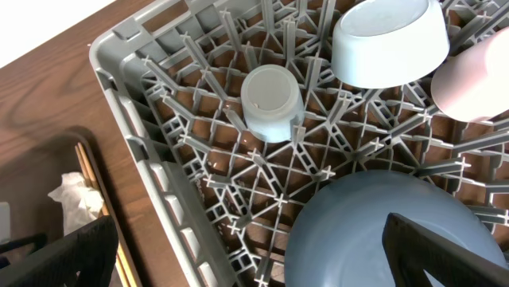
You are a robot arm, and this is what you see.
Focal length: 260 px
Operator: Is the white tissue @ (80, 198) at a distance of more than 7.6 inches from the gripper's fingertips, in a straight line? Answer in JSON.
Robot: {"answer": true}
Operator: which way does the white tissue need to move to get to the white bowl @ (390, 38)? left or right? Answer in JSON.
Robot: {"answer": "right"}
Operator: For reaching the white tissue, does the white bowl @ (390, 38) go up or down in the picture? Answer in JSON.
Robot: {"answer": "down"}
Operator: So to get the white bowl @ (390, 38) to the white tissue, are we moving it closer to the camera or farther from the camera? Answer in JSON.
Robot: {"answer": "farther"}
